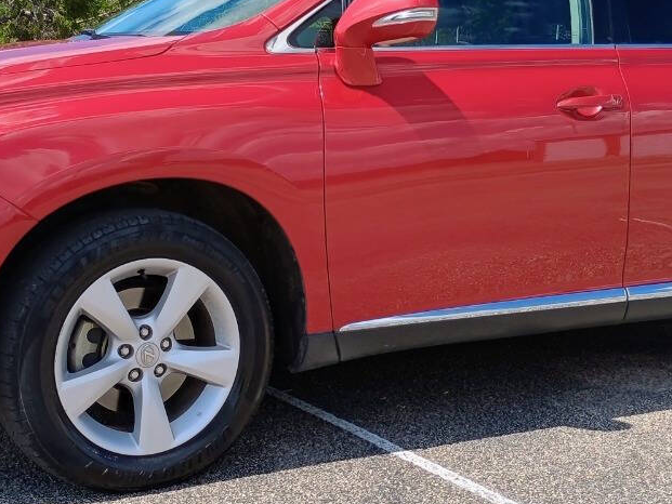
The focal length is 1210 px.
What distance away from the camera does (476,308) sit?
156 inches

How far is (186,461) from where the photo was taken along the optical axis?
3.58 meters

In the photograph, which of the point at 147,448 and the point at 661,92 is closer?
the point at 147,448

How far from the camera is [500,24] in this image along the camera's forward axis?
4071mm

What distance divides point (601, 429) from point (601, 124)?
106cm

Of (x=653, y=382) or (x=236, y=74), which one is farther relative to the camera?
(x=653, y=382)

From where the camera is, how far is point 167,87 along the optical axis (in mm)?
3468

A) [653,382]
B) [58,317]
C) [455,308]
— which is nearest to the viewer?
[58,317]

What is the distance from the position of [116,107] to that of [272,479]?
1208 millimetres

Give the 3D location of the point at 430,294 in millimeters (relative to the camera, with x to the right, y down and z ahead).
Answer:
(301, 135, 3874)

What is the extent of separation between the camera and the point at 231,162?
350 centimetres

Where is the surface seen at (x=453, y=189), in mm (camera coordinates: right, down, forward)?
(374, -198, 3821)

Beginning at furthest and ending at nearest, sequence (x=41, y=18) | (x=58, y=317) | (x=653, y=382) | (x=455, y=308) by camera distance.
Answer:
(x=41, y=18), (x=653, y=382), (x=455, y=308), (x=58, y=317)

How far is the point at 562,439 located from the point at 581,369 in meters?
0.97

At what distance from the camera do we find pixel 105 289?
3.39 meters

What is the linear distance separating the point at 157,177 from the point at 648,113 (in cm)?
178

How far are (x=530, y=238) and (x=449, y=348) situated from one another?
1.38 metres

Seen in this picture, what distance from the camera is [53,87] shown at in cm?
335

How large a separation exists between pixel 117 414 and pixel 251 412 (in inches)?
15.6

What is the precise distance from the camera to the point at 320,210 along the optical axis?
3.64 m

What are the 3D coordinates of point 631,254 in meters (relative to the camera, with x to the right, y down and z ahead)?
(1.04, 0.01, 4.24)

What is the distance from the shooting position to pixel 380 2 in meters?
3.53

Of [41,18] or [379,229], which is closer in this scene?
[379,229]
